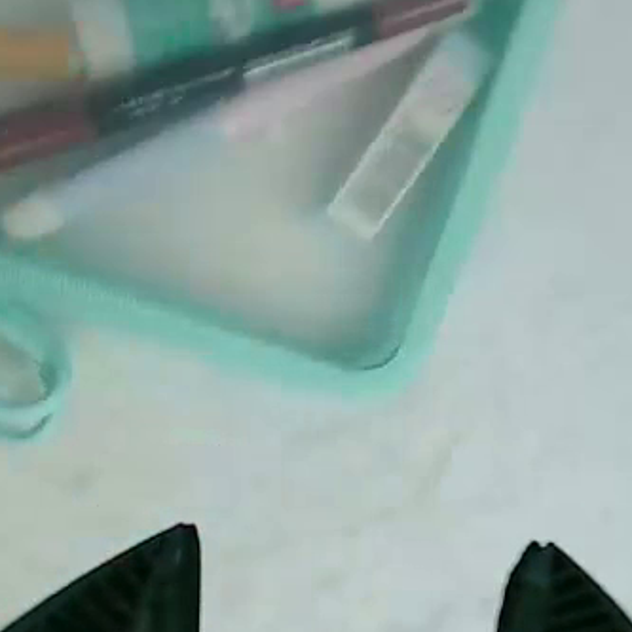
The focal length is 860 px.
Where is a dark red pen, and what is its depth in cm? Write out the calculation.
Location: (171, 92)
Opposite edges: (197, 55), (212, 104)
Apparent size = sqrt((212 - 197)^2 + (104 - 55)^2) = 51 px
Real size ≈ 1.3 cm
Depth = focal length * real size / apparent size = 860 * 1.3 / 51 = 21.9 cm
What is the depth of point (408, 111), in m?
0.247
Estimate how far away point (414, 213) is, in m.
0.253
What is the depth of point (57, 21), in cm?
22.9
